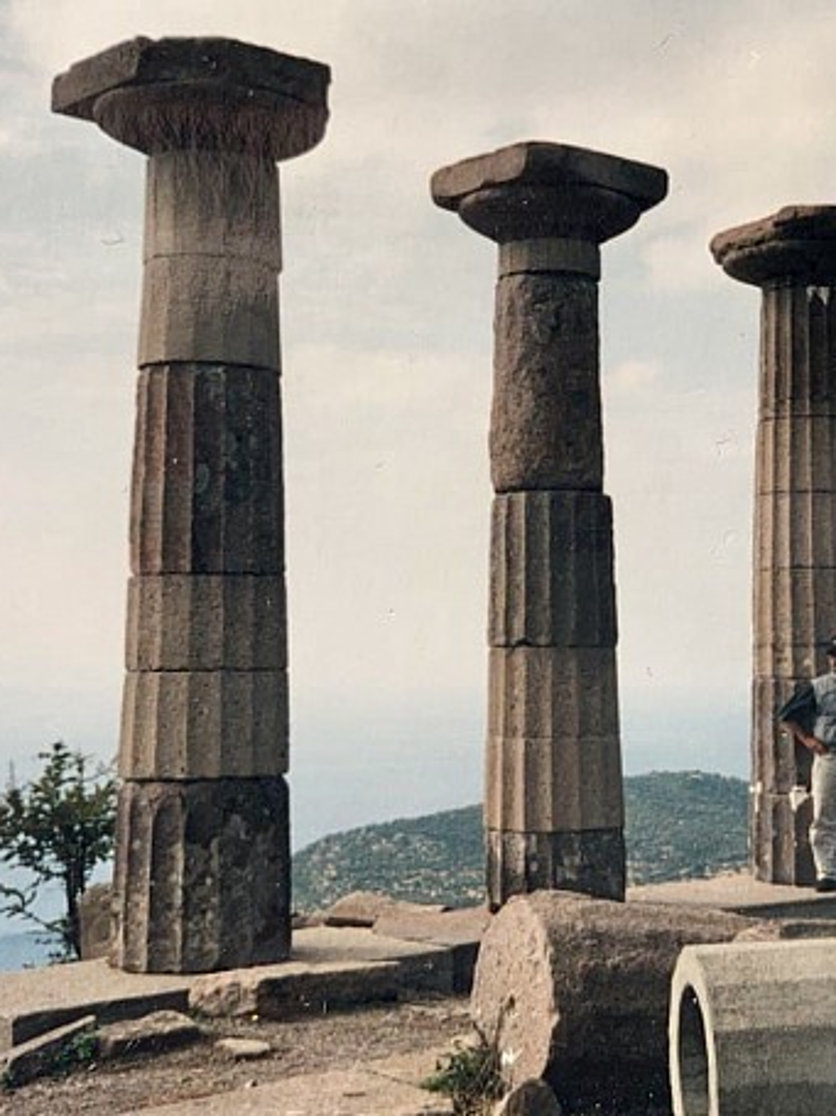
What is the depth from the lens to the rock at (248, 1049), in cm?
907.8
